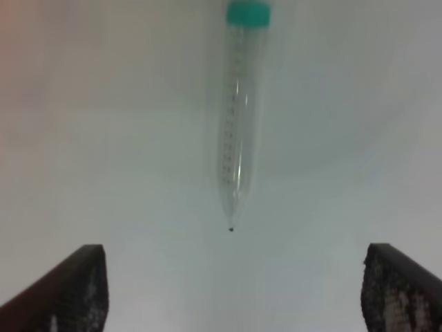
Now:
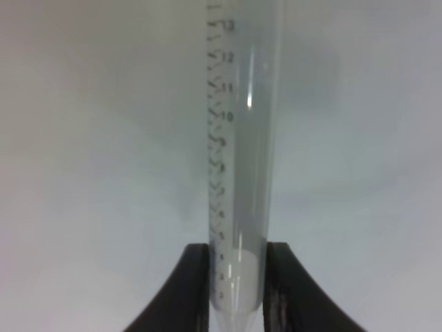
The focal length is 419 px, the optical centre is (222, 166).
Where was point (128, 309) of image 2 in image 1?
[181, 224]
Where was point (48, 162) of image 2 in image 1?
[125, 112]
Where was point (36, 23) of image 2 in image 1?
[119, 14]
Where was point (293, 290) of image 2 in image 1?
on the gripper
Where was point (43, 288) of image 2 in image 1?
[121, 207]
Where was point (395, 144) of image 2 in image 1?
[374, 91]
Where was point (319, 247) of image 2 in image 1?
[322, 174]
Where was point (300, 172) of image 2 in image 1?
[304, 115]
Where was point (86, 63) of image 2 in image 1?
[151, 40]
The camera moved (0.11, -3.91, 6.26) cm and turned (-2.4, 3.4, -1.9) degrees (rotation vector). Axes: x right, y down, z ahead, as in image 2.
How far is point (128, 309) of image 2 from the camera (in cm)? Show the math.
Match in image 1: (181, 224)
Lens distortion: small
With the camera's turn undone = (181, 224) rotated by (2.4, -3.4, 1.9) degrees = (154, 205)
Parallax in y = 205 - 309 = -104 px
Pixels from centre = 205 - 166 = 39 px
Depth = (focal length * move down - pixels from centre * move ahead) / parallax = (419 * (-3.91) - 39 * 6.26) / (-104) = (-1638.29 - 244.14) / (-104) = -1882.43 / (-104) = 18.1 cm
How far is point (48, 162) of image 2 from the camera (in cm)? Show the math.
Match in image 1: (125, 112)
Lens distortion: small
With the camera's turn undone = (125, 112) rotated by (2.4, -3.4, 1.9) degrees = (100, 89)
Parallax in y = 89 - 162 = -73 px
Pixels from centre = 89 - 166 = -77 px
Depth = (focal length * move down - pixels from centre * move ahead) / parallax = (419 * (-3.91) - (-77) * 6.26) / (-73) = (-1638.29 - (-482.02)) / (-73) = -1156.27 / (-73) = 15.8 cm
